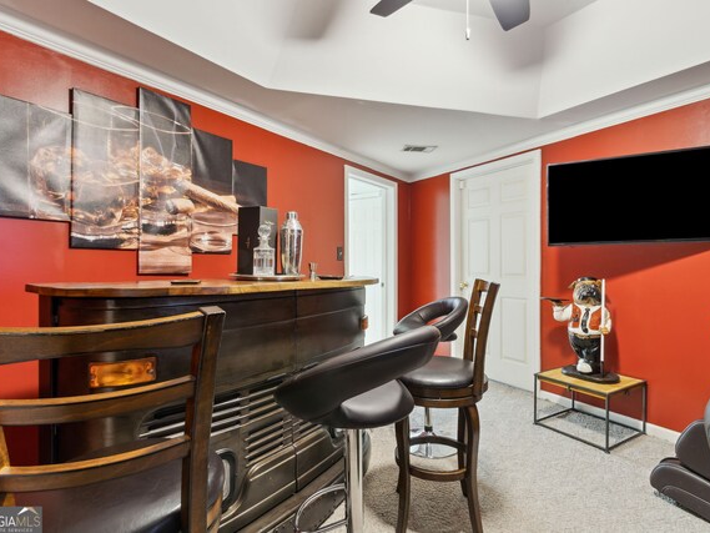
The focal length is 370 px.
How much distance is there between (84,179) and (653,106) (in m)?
3.71

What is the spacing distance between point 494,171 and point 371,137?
139cm

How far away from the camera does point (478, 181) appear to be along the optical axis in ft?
13.3

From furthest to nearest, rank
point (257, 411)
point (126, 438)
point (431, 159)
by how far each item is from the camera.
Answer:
point (431, 159) → point (257, 411) → point (126, 438)

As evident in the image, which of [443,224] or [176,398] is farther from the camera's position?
[443,224]

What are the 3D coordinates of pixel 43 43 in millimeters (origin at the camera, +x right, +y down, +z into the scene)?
(-1532, -1099, 1844)

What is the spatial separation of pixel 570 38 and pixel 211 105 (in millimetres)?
2625

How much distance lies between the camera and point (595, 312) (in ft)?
8.86

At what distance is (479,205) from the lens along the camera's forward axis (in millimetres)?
4052

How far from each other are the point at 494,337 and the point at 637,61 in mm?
2614

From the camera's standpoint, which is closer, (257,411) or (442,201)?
(257,411)

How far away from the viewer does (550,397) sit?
3282mm

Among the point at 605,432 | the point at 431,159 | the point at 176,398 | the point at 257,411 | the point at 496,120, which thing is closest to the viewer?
the point at 176,398

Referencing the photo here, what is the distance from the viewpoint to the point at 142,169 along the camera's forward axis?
220 centimetres

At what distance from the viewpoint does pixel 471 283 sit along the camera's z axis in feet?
13.7

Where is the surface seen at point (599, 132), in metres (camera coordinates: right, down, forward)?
(2.00, -1.09, 2.97)

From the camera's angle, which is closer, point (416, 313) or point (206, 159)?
point (416, 313)

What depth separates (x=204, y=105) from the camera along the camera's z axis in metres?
2.57

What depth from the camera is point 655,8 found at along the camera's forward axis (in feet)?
7.33

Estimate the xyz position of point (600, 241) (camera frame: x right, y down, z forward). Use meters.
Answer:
(1.82, -0.18, 2.69)

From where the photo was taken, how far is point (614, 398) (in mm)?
2851

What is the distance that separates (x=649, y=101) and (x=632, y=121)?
167 mm

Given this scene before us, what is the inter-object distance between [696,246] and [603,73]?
134cm
